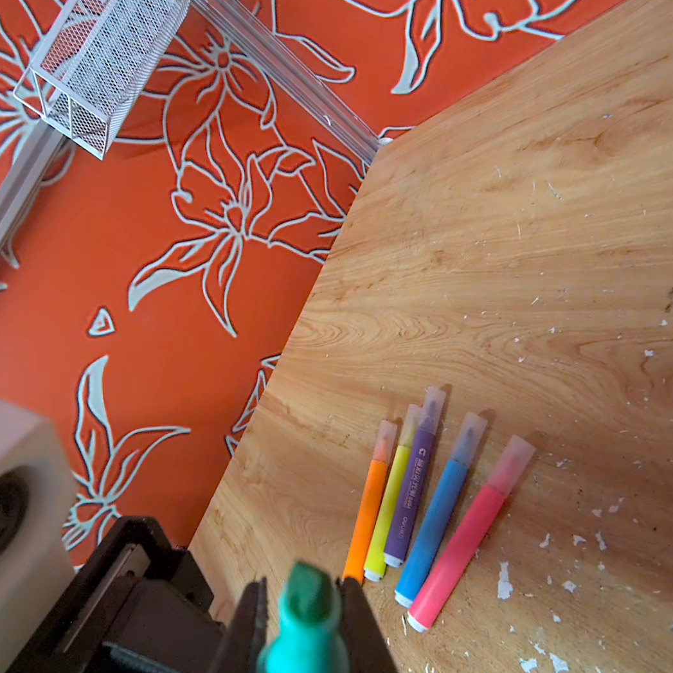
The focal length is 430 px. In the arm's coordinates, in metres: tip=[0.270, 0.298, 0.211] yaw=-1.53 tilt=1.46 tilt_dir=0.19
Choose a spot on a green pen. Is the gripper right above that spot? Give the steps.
Green pen: at (305, 655)
Spot straight below the gripper: (297, 601)
Gap right in the image ~ 0.021 m
Gap up in the image ~ -0.019 m
Image right, in the arm's axes = (cos(yaw), sin(yaw)) = (cos(-1.53), sin(-1.53)) = (0.041, -0.999)
Image up, in the arm's axes = (-sin(yaw), cos(yaw)) = (0.999, 0.041)
Move = gap right * image right + gap up * image up = 0.021 * (0.041, -0.999) + (-0.019) * (0.999, 0.041) = (-0.018, -0.022) m
Target = tip + move = (0.270, 0.298) + (-0.018, -0.022) = (0.252, 0.276) m
Distance to move = sqrt((-0.018)**2 + (-0.022)**2) = 0.028 m
Lined up (within 0.02 m)? 0.028 >= 0.02, so no
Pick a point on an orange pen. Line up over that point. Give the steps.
Orange pen: at (367, 515)
Spot straight below the gripper: (297, 601)
Gap right in the image ~ -0.139 m, after correcting for the viewing angle (in raw pixels, the point is right of the landing spot)
Gap up in the image ~ 0.162 m
Image right, in the arm's axes = (cos(yaw), sin(yaw)) = (cos(-1.53), sin(-1.53)) = (0.041, -0.999)
Image up, in the arm's axes = (-sin(yaw), cos(yaw)) = (0.999, 0.041)
Move = gap right * image right + gap up * image up = -0.139 * (0.041, -0.999) + 0.162 * (0.999, 0.041) = (0.156, 0.146) m
Target = tip + move = (0.270, 0.298) + (0.156, 0.146) = (0.426, 0.444) m
Distance to move = sqrt(0.156**2 + 0.146**2) = 0.214 m
Lined up before moving (within 0.02 m)? 0.214 >= 0.02, so no
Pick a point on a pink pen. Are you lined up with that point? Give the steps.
Pink pen: at (461, 549)
Spot straight below the gripper: (297, 601)
Gap right in the image ~ -0.067 m, after correcting for the viewing angle (in raw pixels, the point is right of the landing spot)
Gap up in the image ~ 0.102 m
Image right, in the arm's axes = (cos(yaw), sin(yaw)) = (cos(-1.53), sin(-1.53)) = (0.041, -0.999)
Image up, in the arm's axes = (-sin(yaw), cos(yaw)) = (0.999, 0.041)
Move = gap right * image right + gap up * image up = -0.067 * (0.041, -0.999) + 0.102 * (0.999, 0.041) = (0.099, 0.071) m
Target = tip + move = (0.270, 0.298) + (0.099, 0.071) = (0.369, 0.369) m
Distance to move = sqrt(0.099**2 + 0.071**2) = 0.122 m
Lined up (within 0.02 m)? 0.122 >= 0.02, so no
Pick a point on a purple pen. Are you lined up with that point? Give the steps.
Purple pen: at (410, 495)
Spot straight below the gripper: (297, 601)
Gap right in the image ~ -0.096 m, after correcting for the viewing angle (in raw pixels, the point is right of the landing spot)
Gap up in the image ~ 0.157 m
Image right, in the arm's axes = (cos(yaw), sin(yaw)) = (cos(-1.53), sin(-1.53)) = (0.041, -0.999)
Image up, in the arm's axes = (-sin(yaw), cos(yaw)) = (0.999, 0.041)
Move = gap right * image right + gap up * image up = -0.096 * (0.041, -0.999) + 0.157 * (0.999, 0.041) = (0.153, 0.102) m
Target = tip + move = (0.270, 0.298) + (0.153, 0.102) = (0.423, 0.400) m
Distance to move = sqrt(0.153**2 + 0.102**2) = 0.184 m
Lined up (within 0.02 m)? 0.184 >= 0.02, so no
